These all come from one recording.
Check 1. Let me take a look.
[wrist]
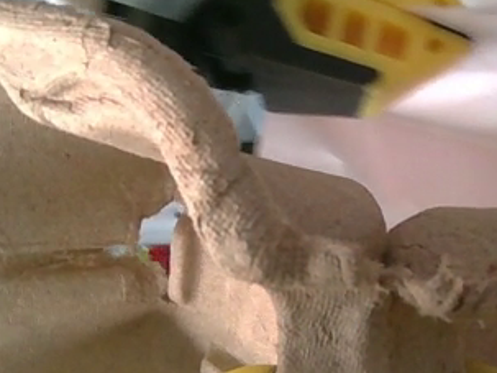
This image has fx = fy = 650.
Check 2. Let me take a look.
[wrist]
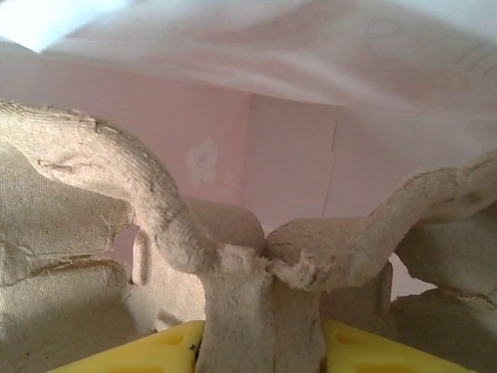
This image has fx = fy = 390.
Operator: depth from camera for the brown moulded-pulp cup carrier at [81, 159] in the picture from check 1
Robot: About 5 inches
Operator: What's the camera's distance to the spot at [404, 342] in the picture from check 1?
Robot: About 3 inches
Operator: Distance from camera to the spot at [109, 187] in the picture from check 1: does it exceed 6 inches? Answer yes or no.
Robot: No
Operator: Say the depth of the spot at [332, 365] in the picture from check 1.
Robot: About 3 inches
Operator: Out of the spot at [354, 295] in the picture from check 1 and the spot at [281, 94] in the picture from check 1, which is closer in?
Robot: The spot at [354, 295] in the picture from check 1
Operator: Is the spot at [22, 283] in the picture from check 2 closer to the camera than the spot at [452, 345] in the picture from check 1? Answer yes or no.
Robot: No
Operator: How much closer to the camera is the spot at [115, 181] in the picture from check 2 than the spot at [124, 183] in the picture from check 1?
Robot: 2 inches
